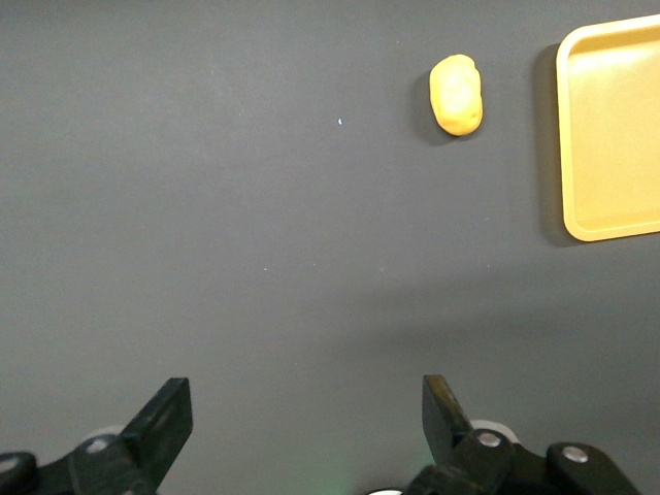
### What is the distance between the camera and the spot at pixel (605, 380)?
585 mm

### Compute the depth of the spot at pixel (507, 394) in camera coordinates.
587 mm

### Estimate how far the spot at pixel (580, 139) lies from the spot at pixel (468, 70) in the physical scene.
183 mm

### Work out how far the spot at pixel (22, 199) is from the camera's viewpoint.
530 mm

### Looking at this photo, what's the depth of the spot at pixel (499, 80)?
510 mm

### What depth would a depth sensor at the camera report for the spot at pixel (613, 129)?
517 mm

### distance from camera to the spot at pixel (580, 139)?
518 mm

